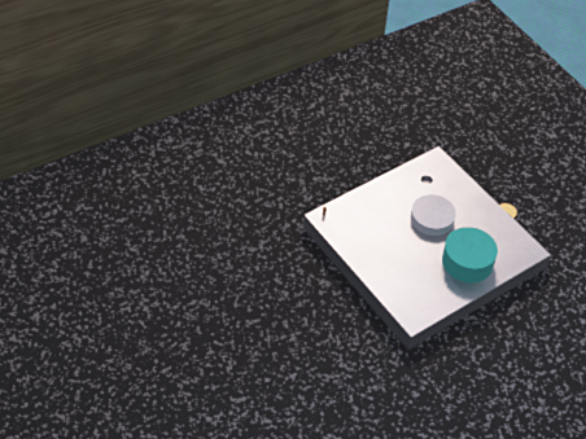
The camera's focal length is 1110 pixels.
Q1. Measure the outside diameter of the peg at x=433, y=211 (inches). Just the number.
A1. 1.8

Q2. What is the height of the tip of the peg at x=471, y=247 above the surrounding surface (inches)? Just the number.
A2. 0.9

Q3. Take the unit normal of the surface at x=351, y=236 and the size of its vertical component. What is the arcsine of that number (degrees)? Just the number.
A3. 90

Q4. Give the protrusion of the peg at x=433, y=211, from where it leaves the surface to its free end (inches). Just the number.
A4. 0.5

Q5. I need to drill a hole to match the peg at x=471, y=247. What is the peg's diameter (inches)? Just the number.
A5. 2.1

